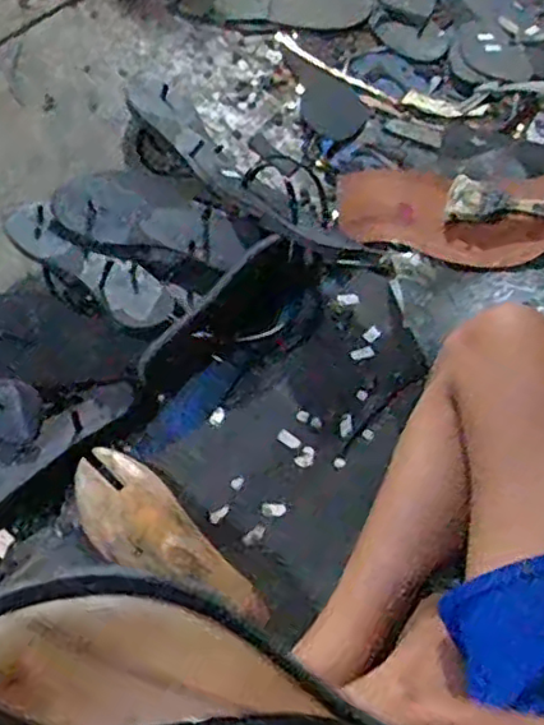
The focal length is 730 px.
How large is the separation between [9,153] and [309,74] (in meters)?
0.43

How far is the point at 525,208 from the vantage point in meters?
0.73

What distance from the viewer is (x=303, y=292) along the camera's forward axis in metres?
0.81

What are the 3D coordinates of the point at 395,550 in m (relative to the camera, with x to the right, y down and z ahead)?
(0.101, 0.154, 0.606)

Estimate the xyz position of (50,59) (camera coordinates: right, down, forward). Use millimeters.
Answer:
(-327, -448, 1066)

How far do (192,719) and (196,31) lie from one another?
3.421ft

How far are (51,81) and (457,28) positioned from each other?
59.2cm

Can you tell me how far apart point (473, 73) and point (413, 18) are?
152mm

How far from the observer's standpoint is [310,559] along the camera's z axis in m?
0.71

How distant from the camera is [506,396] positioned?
0.70 metres

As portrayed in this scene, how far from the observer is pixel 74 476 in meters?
0.74

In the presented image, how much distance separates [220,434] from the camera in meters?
0.76

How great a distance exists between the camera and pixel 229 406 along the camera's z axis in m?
0.77

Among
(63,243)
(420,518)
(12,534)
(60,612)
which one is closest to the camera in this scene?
(60,612)

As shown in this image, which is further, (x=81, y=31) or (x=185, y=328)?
(x=81, y=31)

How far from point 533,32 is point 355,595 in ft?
2.75

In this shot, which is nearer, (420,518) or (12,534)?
(420,518)

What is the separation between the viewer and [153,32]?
1106 mm

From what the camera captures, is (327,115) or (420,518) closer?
(420,518)

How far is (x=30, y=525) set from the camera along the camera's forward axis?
2.441ft

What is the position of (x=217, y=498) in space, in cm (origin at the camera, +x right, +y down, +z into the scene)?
(-5.4, 13.5, 73.8)

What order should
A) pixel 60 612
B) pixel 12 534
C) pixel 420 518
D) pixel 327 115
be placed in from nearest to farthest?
pixel 60 612 → pixel 420 518 → pixel 12 534 → pixel 327 115

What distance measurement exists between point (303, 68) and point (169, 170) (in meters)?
0.28
